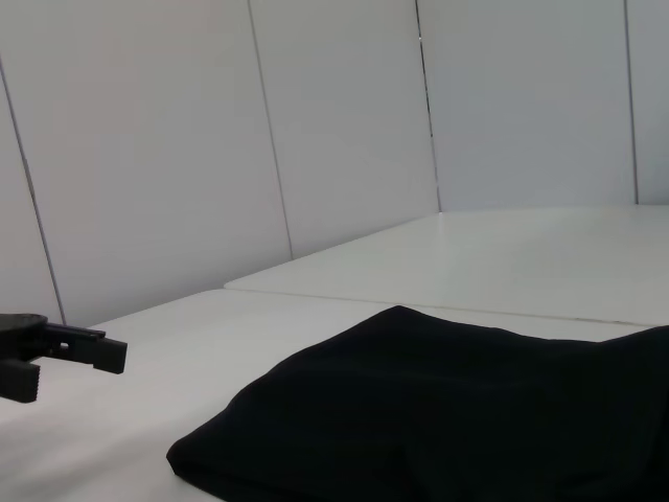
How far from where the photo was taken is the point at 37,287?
838mm

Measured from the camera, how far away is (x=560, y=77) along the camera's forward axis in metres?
1.086

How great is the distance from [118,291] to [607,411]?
28.18 inches

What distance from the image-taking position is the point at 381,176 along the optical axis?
1242 mm

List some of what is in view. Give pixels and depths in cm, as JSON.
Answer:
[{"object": "shirt", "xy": [448, 408], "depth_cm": 41.5}]

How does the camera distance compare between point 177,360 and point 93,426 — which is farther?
point 177,360

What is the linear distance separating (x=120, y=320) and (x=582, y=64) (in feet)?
2.703

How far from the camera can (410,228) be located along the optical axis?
1.229m

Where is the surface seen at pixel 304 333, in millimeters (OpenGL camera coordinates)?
(-37, -82, -647)

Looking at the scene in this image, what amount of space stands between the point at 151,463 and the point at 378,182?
2.939 feet

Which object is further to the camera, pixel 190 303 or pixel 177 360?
pixel 190 303

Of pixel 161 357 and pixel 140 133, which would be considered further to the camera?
pixel 140 133

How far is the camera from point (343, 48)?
1158 millimetres

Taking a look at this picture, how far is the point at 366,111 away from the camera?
1.205 m

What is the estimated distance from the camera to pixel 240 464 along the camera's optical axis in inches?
15.27

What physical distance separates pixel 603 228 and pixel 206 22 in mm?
676

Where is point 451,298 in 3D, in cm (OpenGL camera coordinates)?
(12.1, -5.0, -69.3)

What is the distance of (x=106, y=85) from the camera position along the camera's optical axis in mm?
889
